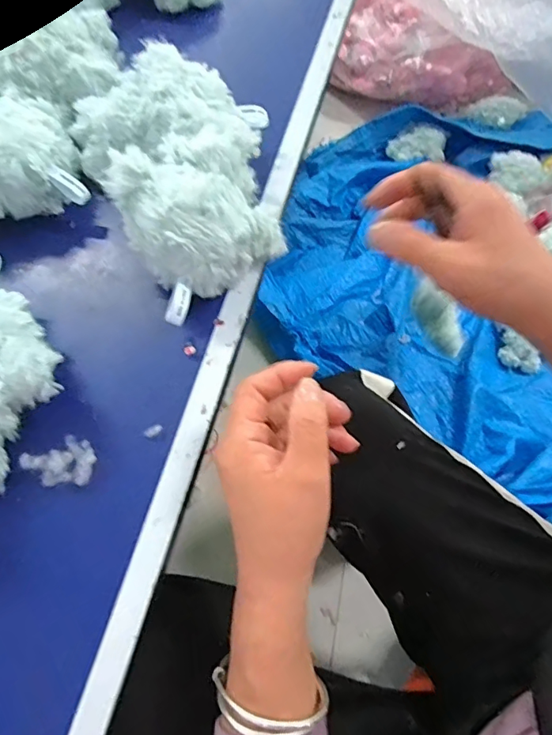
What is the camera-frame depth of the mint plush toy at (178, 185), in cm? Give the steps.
Edge pixels: (145, 42), (284, 254)
Actual span parallel to the image plane: about 19.5 cm
Apparent span = sqrt((284 - 145)^2 + (254 - 42)^2) = 254 px
Focal length: about 490 px
Distance from the camera = focal length * actual span / apparent span = 490 * 19.5 / 254 = 37.6 cm
